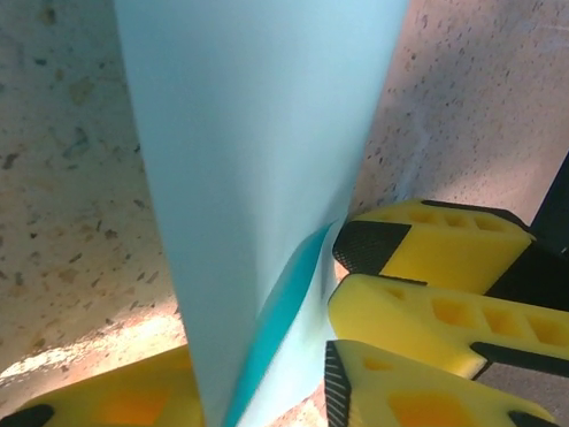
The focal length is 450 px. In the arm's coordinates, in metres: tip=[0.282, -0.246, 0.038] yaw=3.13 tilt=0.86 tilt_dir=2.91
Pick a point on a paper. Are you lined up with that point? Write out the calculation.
Paper: pixel (259, 25)
Spot straight below the gripper: (252, 338)
Error right in the image ≈ 0.019 m
Error up in the image ≈ 0.059 m
Image right, in the arm's axes = (cos(yaw), sin(yaw)) = (cos(3.13), sin(3.13)) = (-1.000, 0.012)
Image up, in the arm's axes = (-sin(yaw), cos(yaw)) = (-0.012, -1.000)
Move = error right × image right + error up × image up = 0.019 × (-1.000, 0.012) + 0.059 × (-0.012, -1.000) = (-0.020, -0.059) m
Goal = tip + move = (0.282, -0.246) + (-0.020, -0.059) = (0.262, -0.305) m
Length of the move = √((-0.020)² + (-0.059)²) = 0.062 m
Lined up (within 0.02 m)? 0.062 ≥ 0.02, so no
